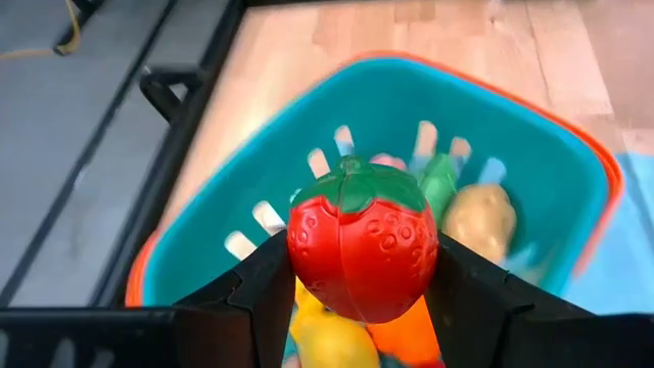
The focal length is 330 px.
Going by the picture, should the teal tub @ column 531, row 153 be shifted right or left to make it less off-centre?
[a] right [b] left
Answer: b
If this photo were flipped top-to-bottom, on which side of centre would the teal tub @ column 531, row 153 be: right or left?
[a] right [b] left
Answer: a
